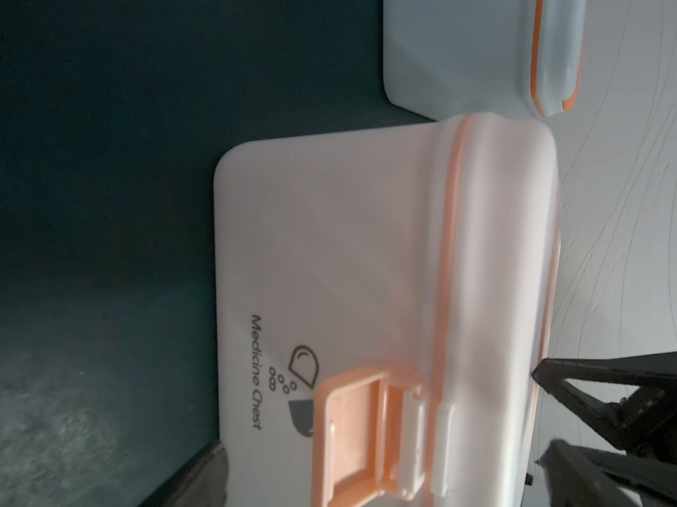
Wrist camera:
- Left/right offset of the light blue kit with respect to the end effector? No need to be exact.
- 6 cm to the right or so.
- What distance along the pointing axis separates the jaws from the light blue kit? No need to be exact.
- Roughly 23 cm ahead of the tips.
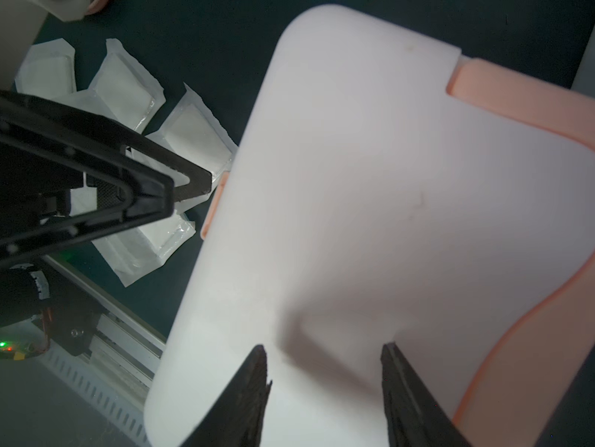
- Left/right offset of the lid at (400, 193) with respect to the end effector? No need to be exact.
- 3 cm to the right or so.
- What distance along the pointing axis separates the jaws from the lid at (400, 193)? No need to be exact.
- Roughly 3 cm ahead of the tips.
